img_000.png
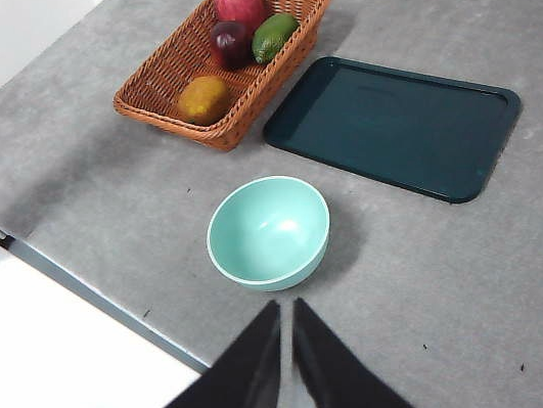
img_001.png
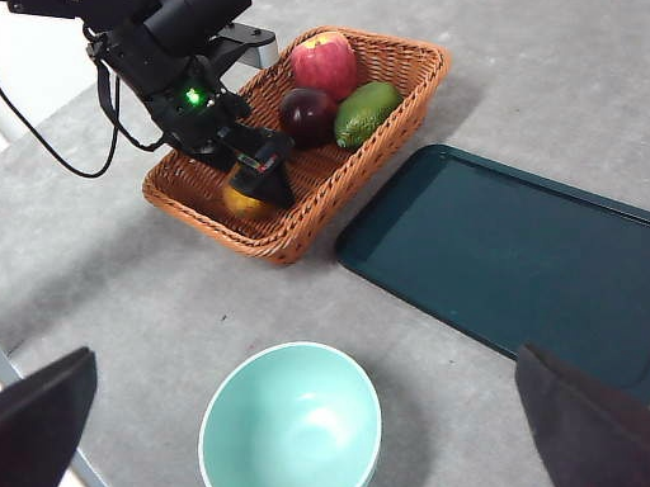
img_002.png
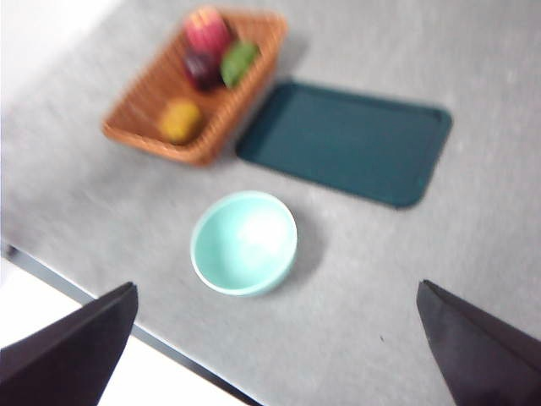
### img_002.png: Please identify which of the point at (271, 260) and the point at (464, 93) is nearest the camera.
point at (271, 260)

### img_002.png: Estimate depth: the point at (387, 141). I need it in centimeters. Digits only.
50.5

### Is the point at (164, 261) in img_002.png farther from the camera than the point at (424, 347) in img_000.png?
yes

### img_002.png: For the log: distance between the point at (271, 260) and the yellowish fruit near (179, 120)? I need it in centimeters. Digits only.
24.7

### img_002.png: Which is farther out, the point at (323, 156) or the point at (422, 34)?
point at (422, 34)

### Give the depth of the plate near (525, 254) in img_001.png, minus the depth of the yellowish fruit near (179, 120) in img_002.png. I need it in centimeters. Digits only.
-8.2

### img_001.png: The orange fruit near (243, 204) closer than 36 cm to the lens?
no

